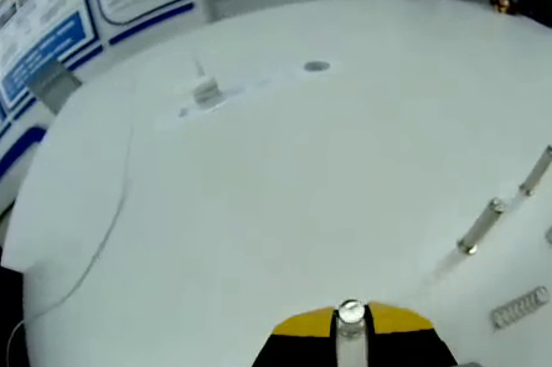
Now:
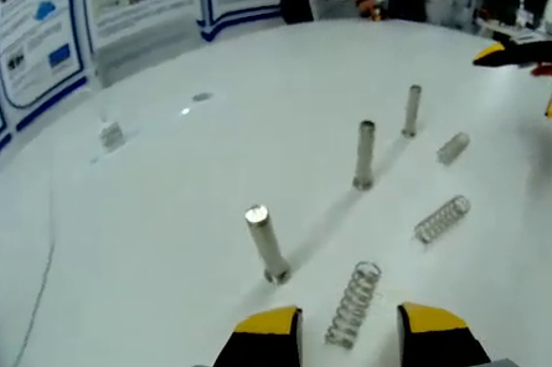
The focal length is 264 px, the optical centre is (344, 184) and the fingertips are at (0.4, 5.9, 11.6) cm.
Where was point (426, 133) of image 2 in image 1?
[541, 193]
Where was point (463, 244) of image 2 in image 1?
[528, 337]
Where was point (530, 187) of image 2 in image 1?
out of view
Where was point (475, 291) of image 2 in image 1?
out of view
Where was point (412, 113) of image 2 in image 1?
[537, 174]
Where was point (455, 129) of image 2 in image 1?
out of view
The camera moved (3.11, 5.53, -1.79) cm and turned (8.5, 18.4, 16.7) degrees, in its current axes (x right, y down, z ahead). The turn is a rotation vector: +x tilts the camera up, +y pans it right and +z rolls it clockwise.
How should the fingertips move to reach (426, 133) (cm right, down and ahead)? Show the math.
Match in image 1: (541, 193)
Lens distortion: too large to triangulate
Depth ≈ 29.3 cm
Right of the camera ≈ 9.5 cm
Down from the camera ≈ -6.0 cm
Offset = (right, down, depth) - fingertips = (9.5, -6.0, 29.3) - (0.4, 5.9, 11.6) = (9.1, -11.9, 17.7) cm
Would closing now pinch that exact spot? no
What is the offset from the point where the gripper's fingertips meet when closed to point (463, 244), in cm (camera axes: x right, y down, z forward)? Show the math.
Match in image 1: (528, 337)
Lens distortion: too large to triangulate
Depth ≈ 17.6 cm
Right of the camera ≈ 8.7 cm
Down from the camera ≈ 4.4 cm
Offset = (right, down, depth) - fingertips = (8.7, 4.4, 17.6) - (0.4, 5.9, 11.6) = (8.3, -1.5, 6.0) cm
Would closing now pinch that exact spot? no
